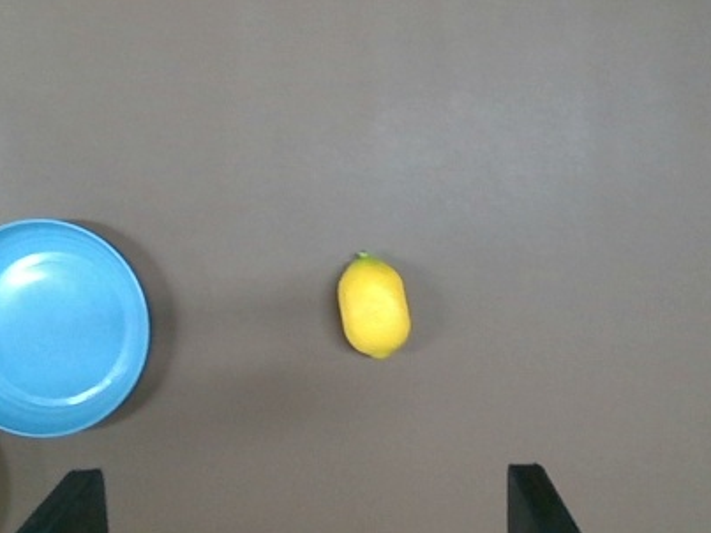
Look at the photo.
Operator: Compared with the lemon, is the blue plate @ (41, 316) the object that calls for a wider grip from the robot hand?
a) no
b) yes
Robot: b
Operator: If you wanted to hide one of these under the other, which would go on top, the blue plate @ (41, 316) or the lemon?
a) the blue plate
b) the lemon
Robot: a
